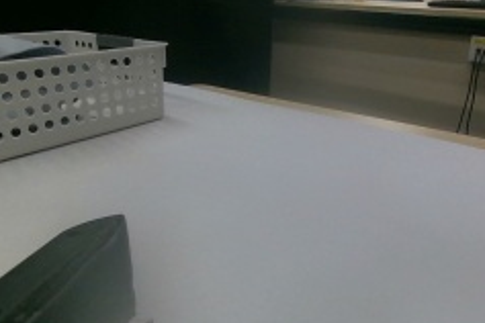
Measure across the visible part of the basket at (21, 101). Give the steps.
Physical span ≈ 8.1 cm
Opposite edges: (1, 61), (26, 154)
Apparent span = sqrt((26 - 1)^2 + (154 - 61)^2) = 96 px
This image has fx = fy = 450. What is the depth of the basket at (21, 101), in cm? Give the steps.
Depth = focal length * physical span / apparent span = 450 * 8.1 / 96 = 38.0 cm
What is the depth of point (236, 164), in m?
0.391
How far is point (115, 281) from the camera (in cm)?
8.1
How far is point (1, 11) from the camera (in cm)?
74.6
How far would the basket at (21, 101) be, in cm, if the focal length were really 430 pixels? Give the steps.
Depth = focal length * physical span / apparent span = 430 * 8.1 / 96 = 36.3 cm
